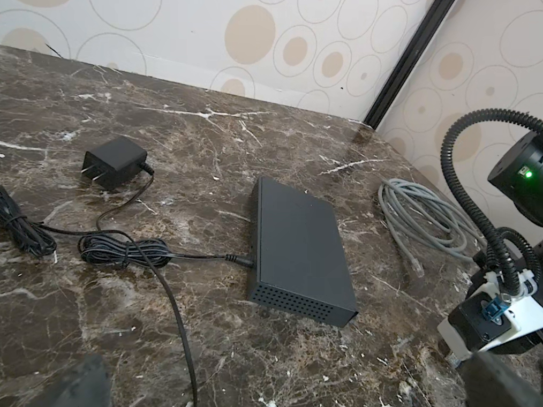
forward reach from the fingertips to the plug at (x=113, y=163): 0.247 metres.
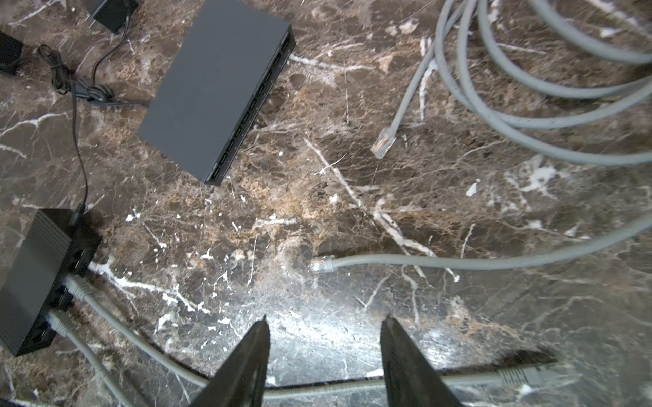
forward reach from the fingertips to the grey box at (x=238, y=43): 0.196 metres.
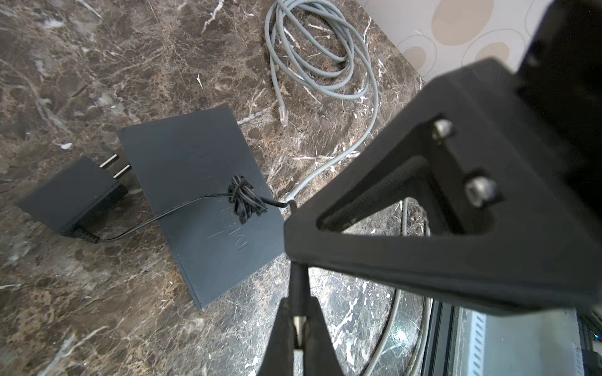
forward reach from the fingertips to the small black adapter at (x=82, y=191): 0.079 metres.
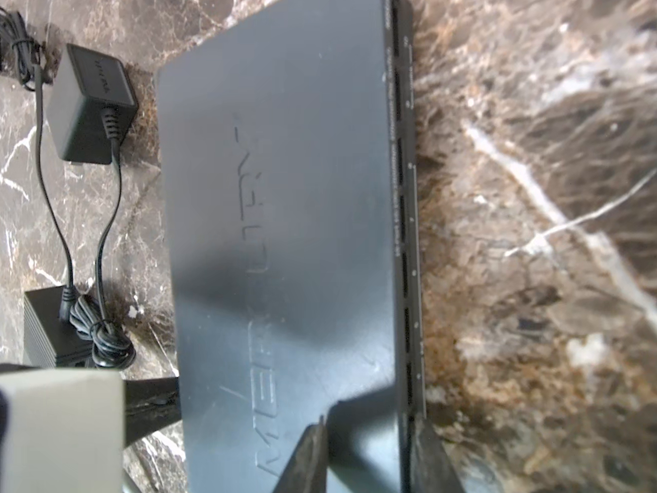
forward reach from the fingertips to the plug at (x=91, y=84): 0.132 metres.
